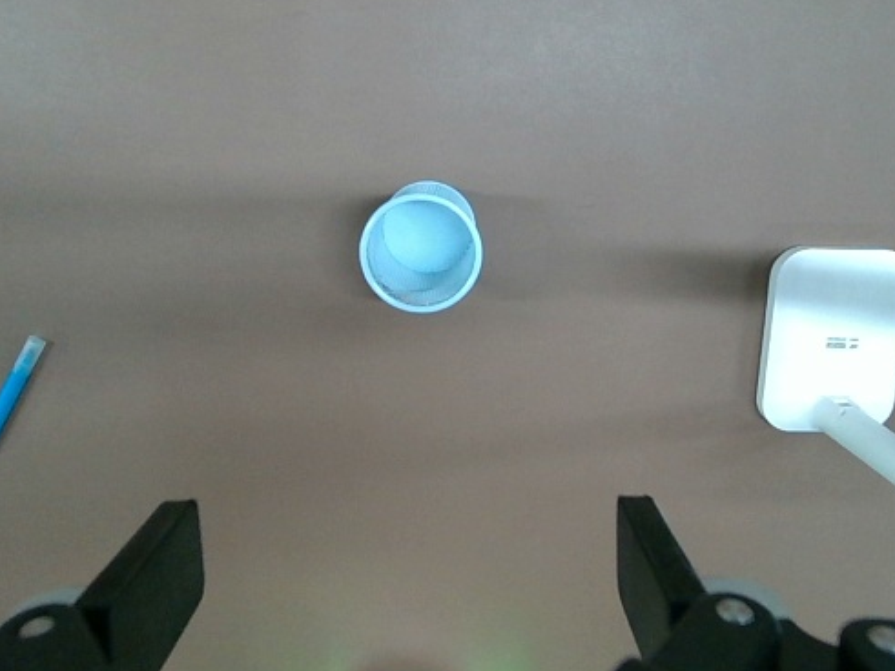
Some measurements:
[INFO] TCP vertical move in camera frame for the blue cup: up
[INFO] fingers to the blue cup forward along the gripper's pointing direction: 17.3 in
